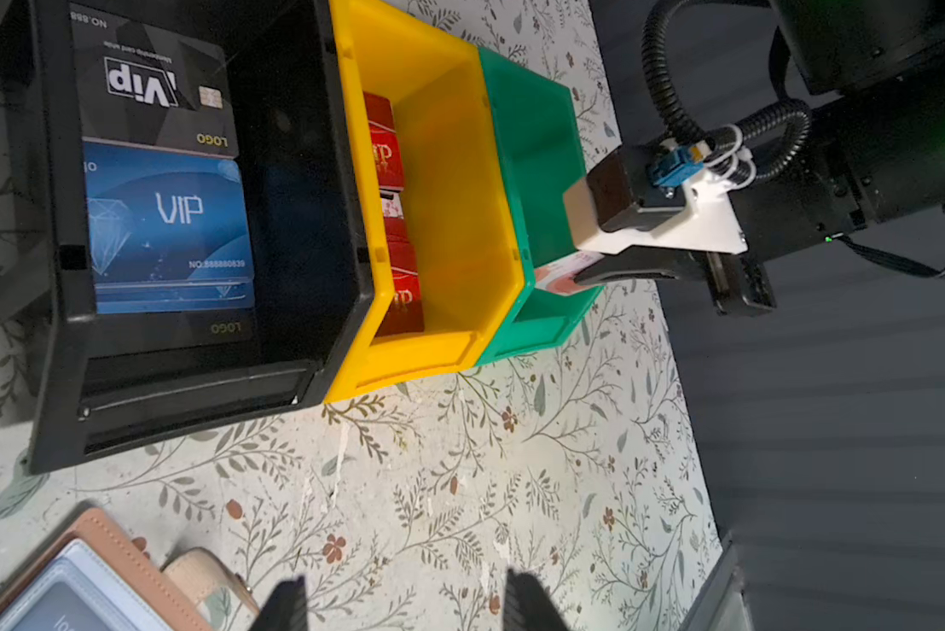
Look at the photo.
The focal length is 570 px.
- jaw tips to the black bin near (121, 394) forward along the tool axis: 10cm
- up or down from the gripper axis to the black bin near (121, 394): down
